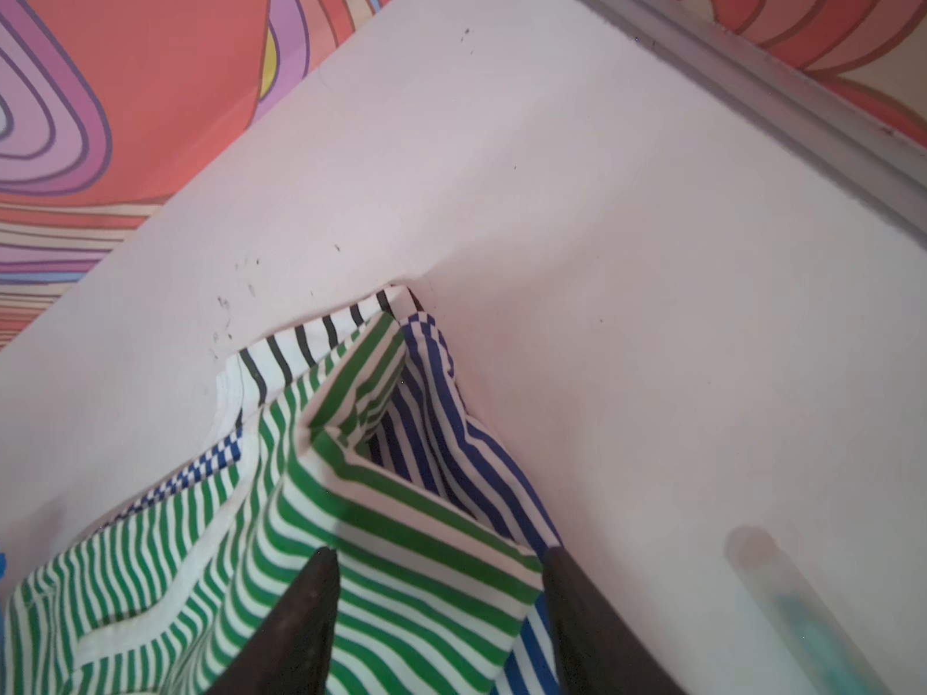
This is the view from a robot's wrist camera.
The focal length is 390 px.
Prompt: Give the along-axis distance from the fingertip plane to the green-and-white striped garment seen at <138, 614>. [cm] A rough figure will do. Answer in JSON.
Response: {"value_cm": 7}

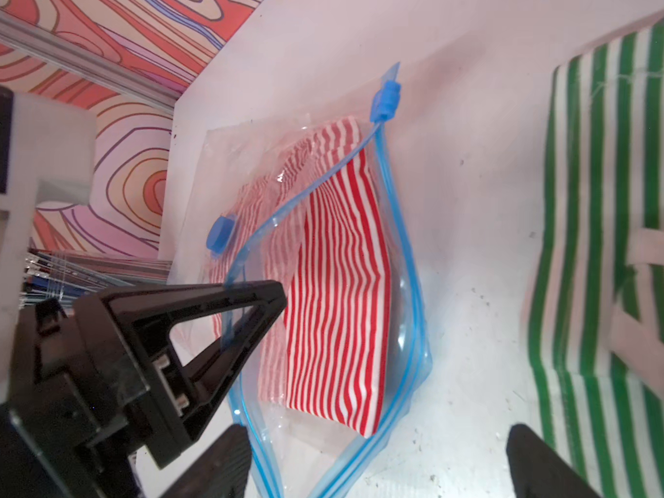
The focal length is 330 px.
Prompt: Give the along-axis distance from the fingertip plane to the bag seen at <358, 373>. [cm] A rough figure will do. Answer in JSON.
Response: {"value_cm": 11}

